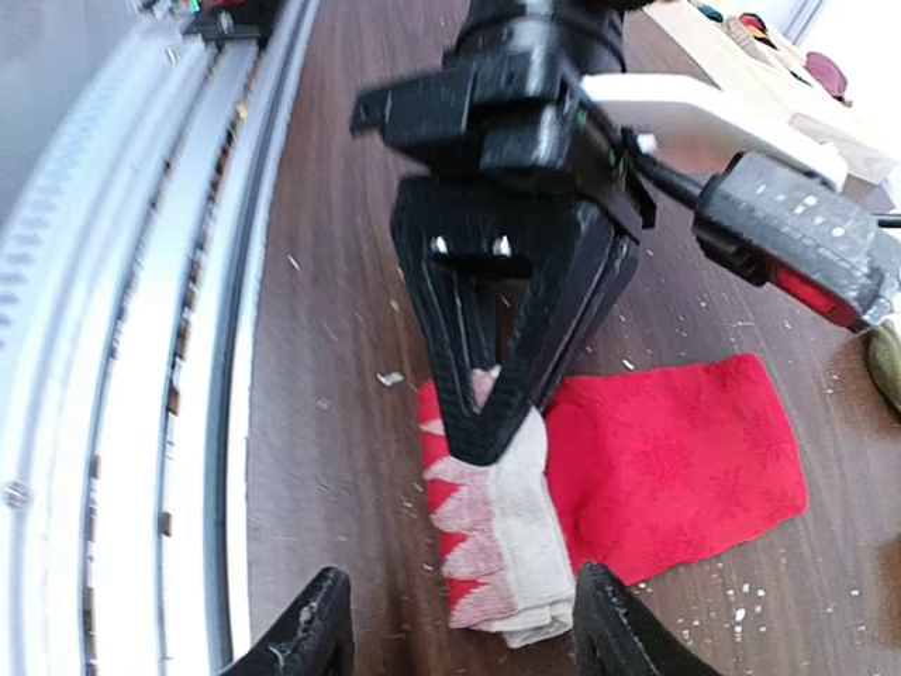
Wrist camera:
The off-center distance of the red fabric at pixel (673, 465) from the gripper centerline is 8.5 cm to the right.
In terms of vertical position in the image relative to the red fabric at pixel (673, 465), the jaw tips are further down.
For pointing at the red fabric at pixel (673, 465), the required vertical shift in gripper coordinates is down.
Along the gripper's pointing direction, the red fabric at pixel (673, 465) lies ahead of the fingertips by 7.6 cm.
